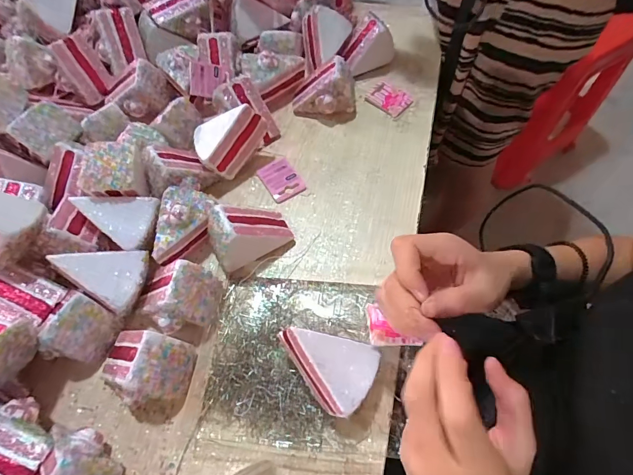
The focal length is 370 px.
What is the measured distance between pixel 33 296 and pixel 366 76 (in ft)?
1.649

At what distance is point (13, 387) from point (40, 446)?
0.088 meters

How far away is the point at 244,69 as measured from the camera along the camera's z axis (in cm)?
50.8

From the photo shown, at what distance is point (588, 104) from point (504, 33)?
94.0 cm

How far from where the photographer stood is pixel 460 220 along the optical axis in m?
0.949

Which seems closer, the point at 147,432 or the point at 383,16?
the point at 147,432

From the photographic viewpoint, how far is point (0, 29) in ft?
1.871

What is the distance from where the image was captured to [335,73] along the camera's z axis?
0.482m

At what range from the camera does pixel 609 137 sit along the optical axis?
53.68 inches

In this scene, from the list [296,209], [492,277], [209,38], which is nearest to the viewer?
[492,277]

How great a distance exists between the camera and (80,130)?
46.5cm

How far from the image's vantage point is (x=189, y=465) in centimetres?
33.6

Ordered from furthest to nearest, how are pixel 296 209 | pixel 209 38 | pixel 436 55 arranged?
pixel 436 55, pixel 209 38, pixel 296 209

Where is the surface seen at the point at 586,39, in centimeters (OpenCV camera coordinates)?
(38.4, -28.1, 52.9)

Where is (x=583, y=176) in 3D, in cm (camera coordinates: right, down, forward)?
(98.2, -22.4, 136.7)

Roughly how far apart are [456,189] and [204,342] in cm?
68.2

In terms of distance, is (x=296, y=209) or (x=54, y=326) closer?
(x=54, y=326)

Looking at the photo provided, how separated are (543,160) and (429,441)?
4.721 ft

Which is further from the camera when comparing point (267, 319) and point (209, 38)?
point (209, 38)

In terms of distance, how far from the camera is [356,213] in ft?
1.508

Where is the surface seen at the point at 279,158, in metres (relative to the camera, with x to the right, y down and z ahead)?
(-0.050, -0.107, 0.500)

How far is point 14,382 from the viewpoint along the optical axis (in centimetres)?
35.5

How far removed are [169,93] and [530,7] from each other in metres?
0.509
